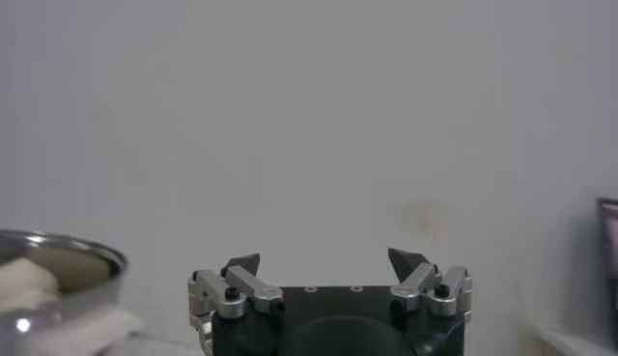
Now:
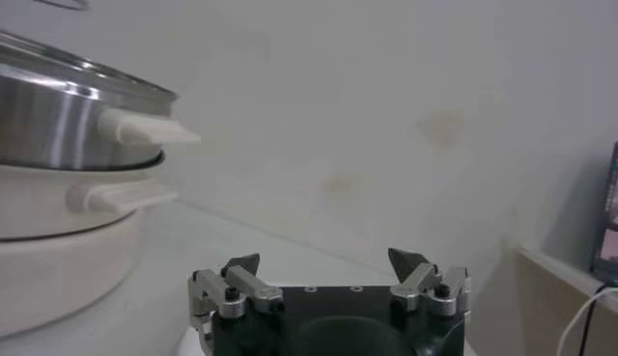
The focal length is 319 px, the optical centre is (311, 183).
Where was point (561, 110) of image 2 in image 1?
[531, 176]
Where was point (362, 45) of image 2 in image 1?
[320, 153]
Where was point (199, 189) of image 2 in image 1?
[182, 322]
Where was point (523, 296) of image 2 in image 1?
out of view
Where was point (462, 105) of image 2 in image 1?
[431, 191]
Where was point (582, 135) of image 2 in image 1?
[561, 197]
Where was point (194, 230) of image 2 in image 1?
out of view
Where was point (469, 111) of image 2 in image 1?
[440, 195]
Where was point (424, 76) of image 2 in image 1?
[387, 170]
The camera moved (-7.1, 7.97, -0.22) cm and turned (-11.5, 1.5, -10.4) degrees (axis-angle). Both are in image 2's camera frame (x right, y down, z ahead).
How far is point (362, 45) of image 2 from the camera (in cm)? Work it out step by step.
Match in image 1: (320, 153)
Lens distortion: small
Corrected for the turn = (320, 153) rotated by (11.5, -1.5, 10.4) degrees = (323, 88)
Parallax in y = 88 - 45 = 43 px
Pixels from centre = 88 - 183 = -95 px
Depth = (focal length × move down - pixels from centre × move ahead) / parallax = (319 × 7.97 - (-95) × (-0.22)) / 43 = (2542.43 - 20.9) / 43 = 2521.53 / 43 = 58.6 cm
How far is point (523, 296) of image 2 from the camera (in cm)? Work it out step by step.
Match in image 1: out of view, so can't triangulate
Estimated depth ≈ 64.9 cm
